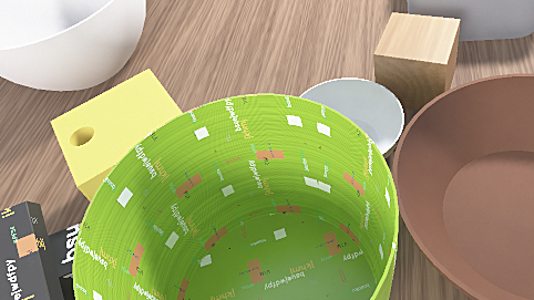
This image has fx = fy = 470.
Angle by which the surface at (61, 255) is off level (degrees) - 0°
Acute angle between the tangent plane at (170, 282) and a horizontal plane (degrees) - 82°
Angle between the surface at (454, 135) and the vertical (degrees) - 39°
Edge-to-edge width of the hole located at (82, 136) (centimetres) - 1.6 cm
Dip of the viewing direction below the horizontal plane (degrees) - 50°
